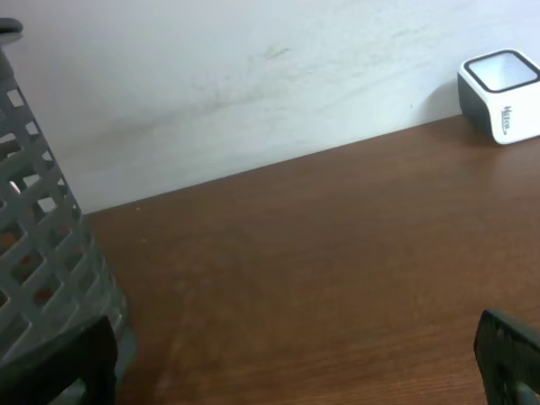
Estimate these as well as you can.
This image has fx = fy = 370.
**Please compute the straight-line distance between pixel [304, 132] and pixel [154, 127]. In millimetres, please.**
Estimated: 254 millimetres.

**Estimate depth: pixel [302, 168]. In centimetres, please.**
The camera is 58.2 centimetres from pixel [302, 168].

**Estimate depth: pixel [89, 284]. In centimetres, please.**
Looks like 30.8 centimetres.

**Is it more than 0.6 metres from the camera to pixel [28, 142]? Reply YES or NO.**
NO

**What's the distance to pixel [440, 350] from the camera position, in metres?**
Roughly 0.249 metres from the viewpoint.

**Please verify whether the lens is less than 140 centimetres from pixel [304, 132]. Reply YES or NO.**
YES

